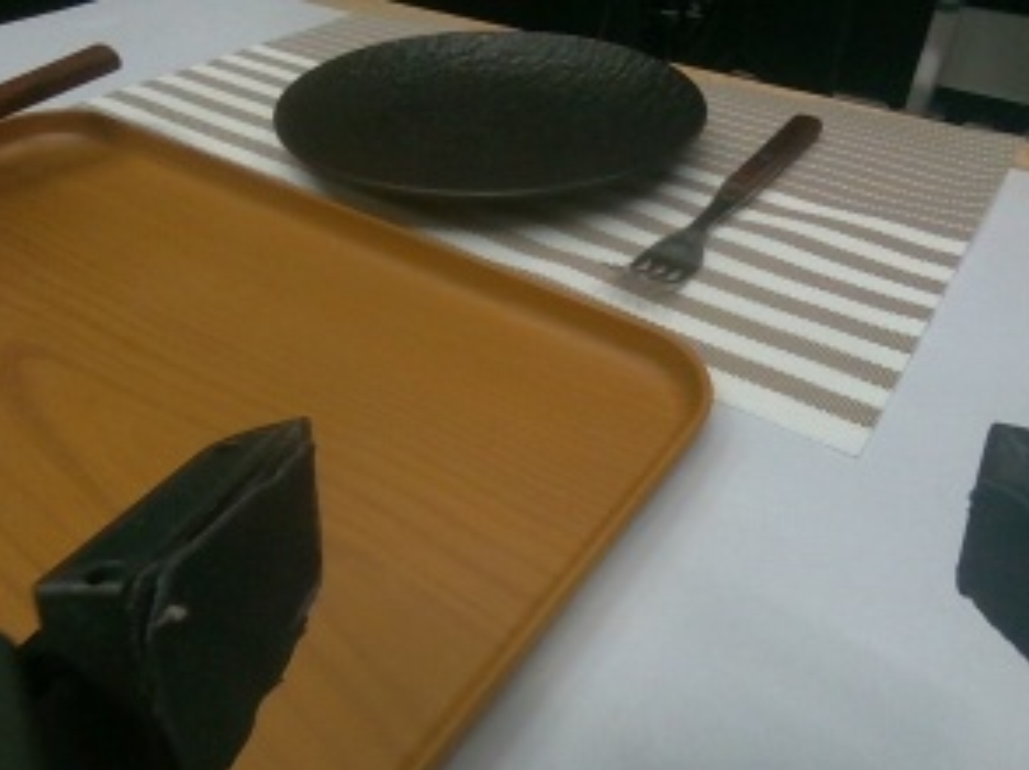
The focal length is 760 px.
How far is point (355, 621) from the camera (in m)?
0.188
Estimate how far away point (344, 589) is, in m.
0.194
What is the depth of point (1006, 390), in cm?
25.7
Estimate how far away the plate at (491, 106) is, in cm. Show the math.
True span ≈ 20.6 cm
Opposite edges: (274, 115), (705, 115)
Apparent span = 705 − 274 = 431 px
Depth = focal length × true span / apparent span = 760 × 20.6 / 431 = 36.3 cm
